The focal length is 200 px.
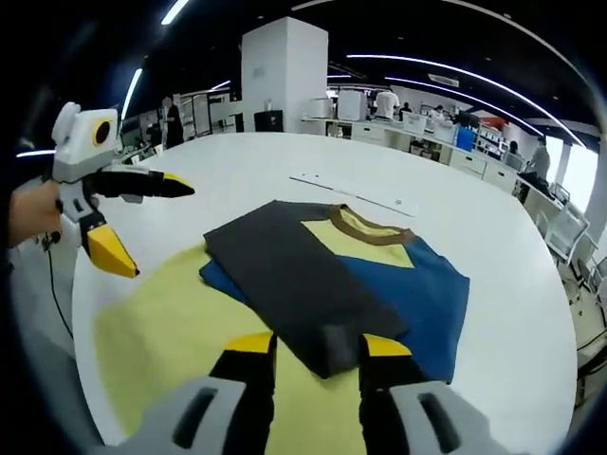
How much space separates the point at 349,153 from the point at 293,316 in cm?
66.3

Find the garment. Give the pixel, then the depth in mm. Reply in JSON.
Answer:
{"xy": [322, 275], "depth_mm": 217}

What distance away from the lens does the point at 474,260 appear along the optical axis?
240 millimetres

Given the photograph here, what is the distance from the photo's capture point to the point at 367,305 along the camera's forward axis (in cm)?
18.4

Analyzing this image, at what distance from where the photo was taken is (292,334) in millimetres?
162

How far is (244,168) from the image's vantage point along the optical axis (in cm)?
53.7

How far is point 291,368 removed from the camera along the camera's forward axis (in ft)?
0.46

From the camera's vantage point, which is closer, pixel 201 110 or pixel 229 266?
pixel 229 266

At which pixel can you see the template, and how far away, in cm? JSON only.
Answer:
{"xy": [294, 275], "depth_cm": 21.6}

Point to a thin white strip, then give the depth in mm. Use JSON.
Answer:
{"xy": [351, 192], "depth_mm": 394}

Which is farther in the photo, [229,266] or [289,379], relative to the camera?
[229,266]

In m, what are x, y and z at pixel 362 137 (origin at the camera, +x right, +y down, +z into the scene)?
(0.555, -1.191, 1.995)

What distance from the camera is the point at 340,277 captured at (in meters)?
0.21

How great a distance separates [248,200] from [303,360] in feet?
1.02

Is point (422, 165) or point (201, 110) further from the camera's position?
point (201, 110)

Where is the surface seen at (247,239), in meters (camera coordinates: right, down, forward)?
(-0.090, -0.005, 0.260)

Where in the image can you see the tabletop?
(512, 285)

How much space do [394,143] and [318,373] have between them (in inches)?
107.98

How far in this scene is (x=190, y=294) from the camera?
0.19m

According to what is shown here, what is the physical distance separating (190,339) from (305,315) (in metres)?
0.12

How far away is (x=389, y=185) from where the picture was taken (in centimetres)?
44.1
